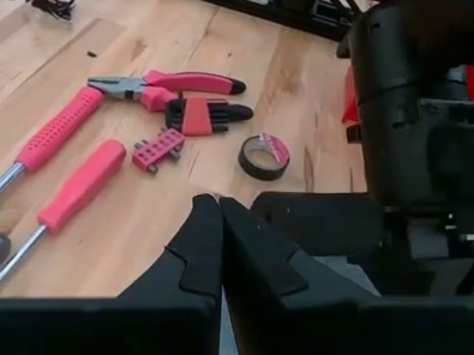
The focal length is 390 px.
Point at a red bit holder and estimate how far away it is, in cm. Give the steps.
Location: (165, 145)
Opposite edges: (135, 163), (184, 138)
Size in pixels = sqrt((184 - 135)^2 + (163 - 138)^2) = 55 px
Physical size ≈ 5.0 cm
Distance from the camera = focal length * physical size / size in pixels = 390 * 5.0 / 55 = 35.5 cm
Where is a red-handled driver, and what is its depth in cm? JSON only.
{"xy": [101, 166], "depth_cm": 30.1}
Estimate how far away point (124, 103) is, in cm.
37.8
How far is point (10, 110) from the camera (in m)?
0.349
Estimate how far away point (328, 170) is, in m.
0.359
